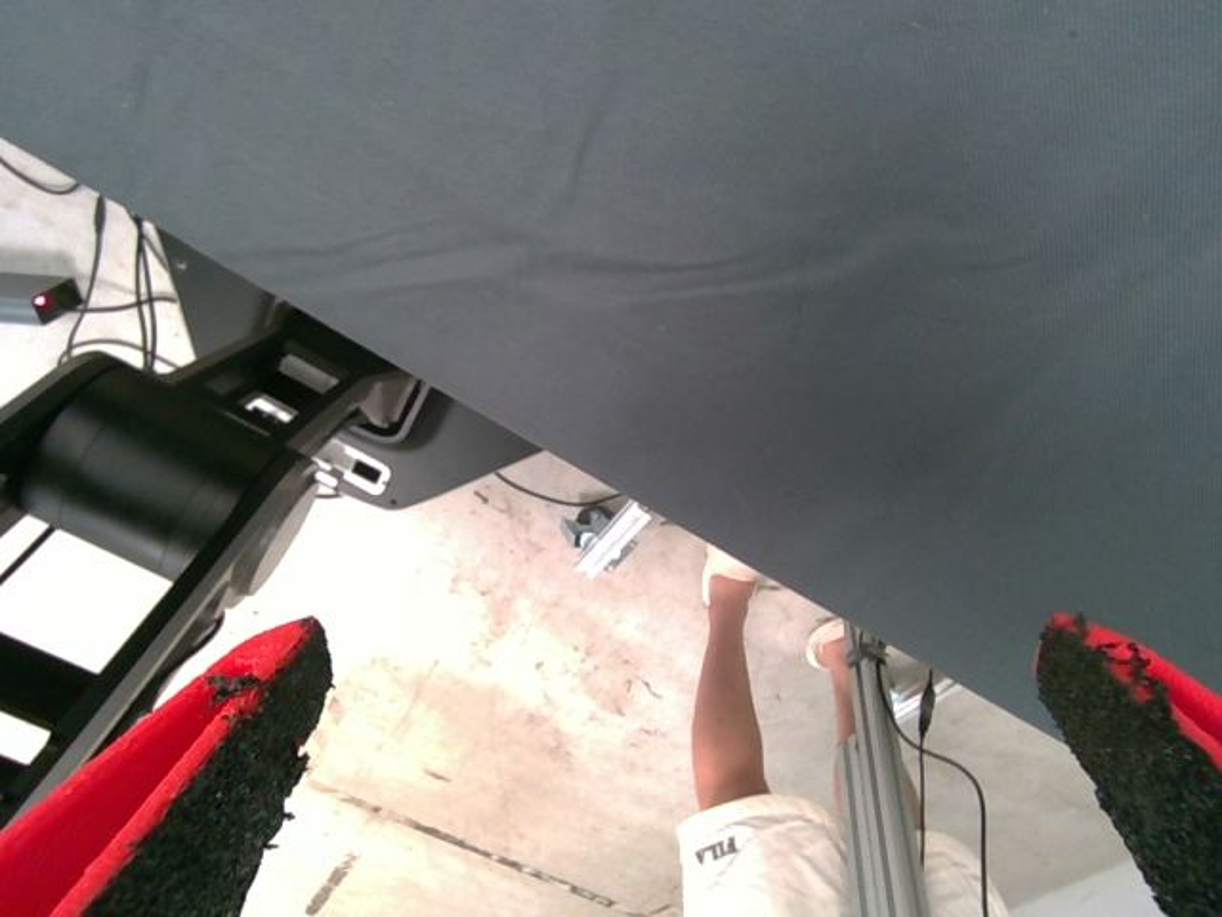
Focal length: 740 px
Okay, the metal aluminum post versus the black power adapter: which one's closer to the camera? the metal aluminum post
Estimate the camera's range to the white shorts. ~87.7 cm
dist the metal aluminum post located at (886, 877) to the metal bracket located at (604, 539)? ~65.5 cm
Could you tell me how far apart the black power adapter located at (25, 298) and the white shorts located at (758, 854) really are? ~146.2 cm
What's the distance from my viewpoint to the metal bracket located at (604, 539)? ~129.8 cm
